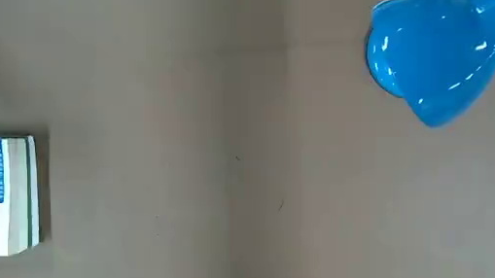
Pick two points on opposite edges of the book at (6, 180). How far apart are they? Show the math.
Physical size ~ 16.7 cm
Opposite edges: (6, 137), (6, 255)
Size in the image = 255 - 137 = 118 px
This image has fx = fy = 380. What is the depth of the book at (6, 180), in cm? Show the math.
Depth = focal length * physical size / size in the image = 380 * 16.7 / 118 = 53.8 cm
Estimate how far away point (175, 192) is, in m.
0.579
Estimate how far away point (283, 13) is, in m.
0.562
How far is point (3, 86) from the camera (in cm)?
57.5
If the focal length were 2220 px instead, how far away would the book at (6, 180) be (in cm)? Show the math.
Depth = focal length * physical size / size in the image = 2220 * 16.7 / 118 = 314.2 cm
